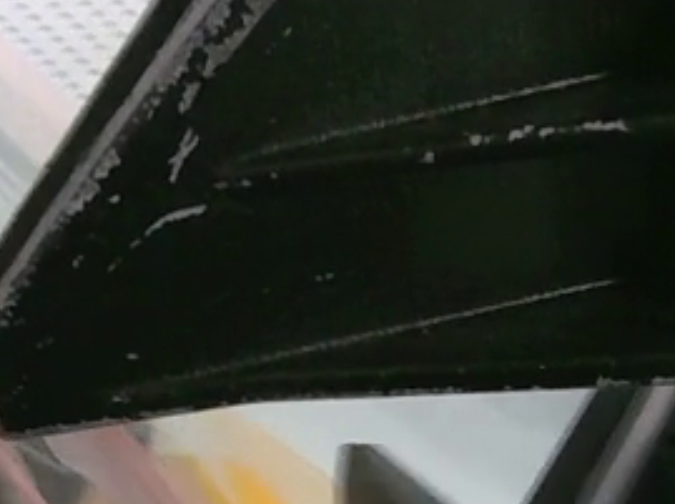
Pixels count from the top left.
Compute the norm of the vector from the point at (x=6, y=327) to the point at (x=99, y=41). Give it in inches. 18.4 inches.
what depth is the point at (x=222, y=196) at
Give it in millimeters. 101 millimeters.
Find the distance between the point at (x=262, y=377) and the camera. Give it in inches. 4.2 inches.
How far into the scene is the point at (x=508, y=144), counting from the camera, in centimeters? 9.9 centimeters.
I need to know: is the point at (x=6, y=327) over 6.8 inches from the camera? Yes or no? No.
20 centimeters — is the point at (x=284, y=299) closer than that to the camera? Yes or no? Yes.
